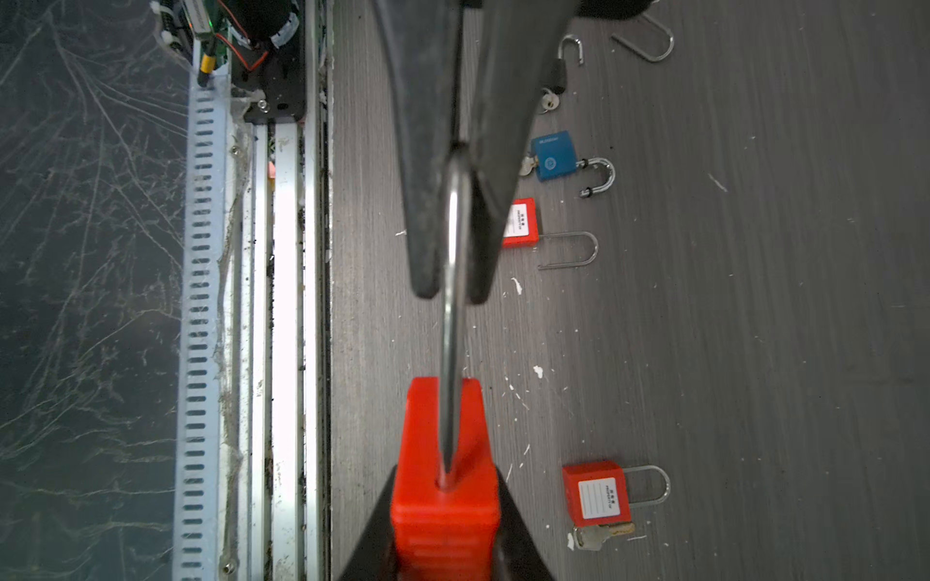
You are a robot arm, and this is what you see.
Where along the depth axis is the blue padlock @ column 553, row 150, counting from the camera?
About 30.4 centimetres

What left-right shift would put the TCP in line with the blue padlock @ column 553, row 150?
10.5 centimetres to the right

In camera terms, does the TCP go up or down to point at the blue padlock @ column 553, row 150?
Up

